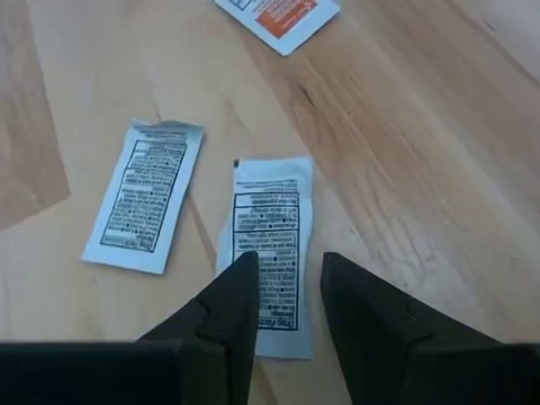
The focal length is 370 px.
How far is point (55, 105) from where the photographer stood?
0.371 ft

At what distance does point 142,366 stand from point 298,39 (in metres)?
0.100

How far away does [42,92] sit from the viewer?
0.116 m

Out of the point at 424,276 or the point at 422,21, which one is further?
the point at 422,21

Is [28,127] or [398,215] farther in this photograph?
[28,127]

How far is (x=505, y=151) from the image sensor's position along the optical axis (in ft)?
0.296

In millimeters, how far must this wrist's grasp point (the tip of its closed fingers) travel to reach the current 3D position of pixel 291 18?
75

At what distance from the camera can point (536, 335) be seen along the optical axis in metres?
0.077

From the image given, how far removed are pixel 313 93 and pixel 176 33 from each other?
0.050m

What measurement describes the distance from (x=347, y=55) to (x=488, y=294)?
0.233ft

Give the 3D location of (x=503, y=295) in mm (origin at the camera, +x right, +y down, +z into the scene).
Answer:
(50, 20, 80)

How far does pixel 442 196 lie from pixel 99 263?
88mm

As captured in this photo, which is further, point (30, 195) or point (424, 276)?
point (30, 195)

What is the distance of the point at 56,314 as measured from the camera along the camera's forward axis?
0.301 feet

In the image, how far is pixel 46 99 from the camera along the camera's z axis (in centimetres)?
11.4

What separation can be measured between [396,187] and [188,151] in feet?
0.183

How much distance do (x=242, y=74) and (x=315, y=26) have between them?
0.027m

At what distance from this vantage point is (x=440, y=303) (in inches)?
3.21

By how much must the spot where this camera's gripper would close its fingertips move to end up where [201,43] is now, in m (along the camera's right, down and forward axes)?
(-0.028, -0.068, 0.004)

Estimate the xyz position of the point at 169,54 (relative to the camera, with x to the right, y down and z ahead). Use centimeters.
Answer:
(-3.2, -4.6, 11.4)

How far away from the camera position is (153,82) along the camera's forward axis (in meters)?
0.111

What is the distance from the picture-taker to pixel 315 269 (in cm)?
8.8

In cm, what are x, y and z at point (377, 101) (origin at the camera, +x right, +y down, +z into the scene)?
(2.9, -2.7, 9.9)

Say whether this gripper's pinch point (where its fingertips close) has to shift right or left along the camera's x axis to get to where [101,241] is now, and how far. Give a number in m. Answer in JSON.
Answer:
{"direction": "left", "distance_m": 0.052}
